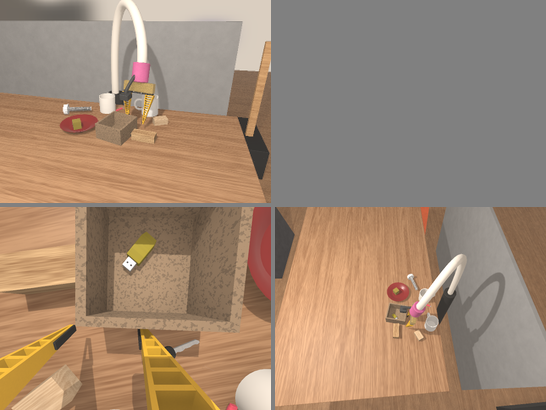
farther object (the plug at pixel (139,251) | pixel (223,219)) - The plug at pixel (139,251)
Euclidean distance the block at pixel (35,270) to the key at pixel (181,347) - 183 millimeters
distance camera to the bin at pixel (171,272) - 133 millimeters
